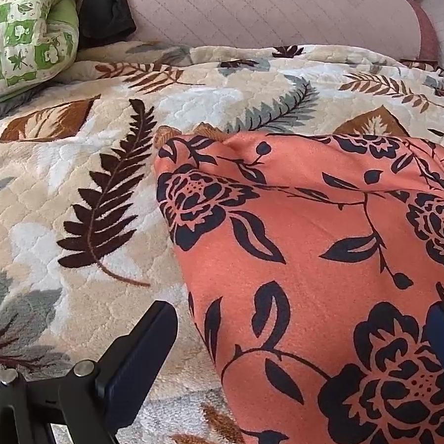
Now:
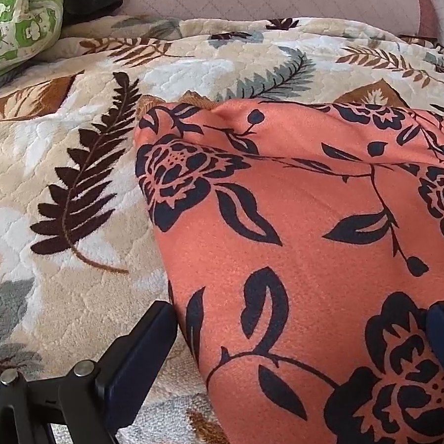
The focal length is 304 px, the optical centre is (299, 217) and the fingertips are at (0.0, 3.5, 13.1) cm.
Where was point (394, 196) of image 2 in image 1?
[384, 221]
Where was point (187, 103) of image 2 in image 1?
[201, 135]
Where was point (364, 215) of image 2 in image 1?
[355, 238]
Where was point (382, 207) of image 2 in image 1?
[372, 231]
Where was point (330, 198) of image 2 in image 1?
[327, 223]
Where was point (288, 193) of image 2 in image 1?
[291, 219]
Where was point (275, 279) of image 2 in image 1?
[280, 291]
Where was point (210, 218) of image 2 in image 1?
[226, 240]
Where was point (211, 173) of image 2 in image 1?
[226, 202]
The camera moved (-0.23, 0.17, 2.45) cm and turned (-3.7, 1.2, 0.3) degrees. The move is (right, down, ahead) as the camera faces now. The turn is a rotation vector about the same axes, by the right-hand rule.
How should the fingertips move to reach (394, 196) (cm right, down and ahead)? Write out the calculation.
Same point in image 1: (384, 221)
Lens distortion: small
With the camera's turn undone = (384, 221) rotated by (3.7, -1.2, -0.3) degrees = (377, 201)
Shift in x = 377 - 394 = -17 px
Pixels from centre = 377 - 299 = 78 px
Depth = (focal length × move right - pixels from centre × move ahead) / shift = (304 × (-0.23) - 78 × 2.45) / (-17) = (-69.92 - 191.1) / (-17) = -261.02 / (-17) = 15.4 cm
Right of the camera ≈ 5.0 cm
Down from the camera ≈ -1.1 cm
From the fingertips = (right, down, depth) - fingertips = (5.0, -1.1, 15.4) - (0.0, 3.5, 13.1) = (5.0, -4.6, 2.3) cm
Between the fingers? no
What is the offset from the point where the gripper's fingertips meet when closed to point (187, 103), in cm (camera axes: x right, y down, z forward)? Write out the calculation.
Same point in image 1: (201, 135)
Lens distortion: too large to triangulate
Estimated depth ≈ 18.0 cm
Right of the camera ≈ -7.4 cm
Down from the camera ≈ -7.5 cm
From the fingertips = (right, down, depth) - fingertips = (-7.4, -7.5, 18.0) - (0.0, 3.5, 13.1) = (-7.4, -11.0, 4.9) cm
Between the fingers? no
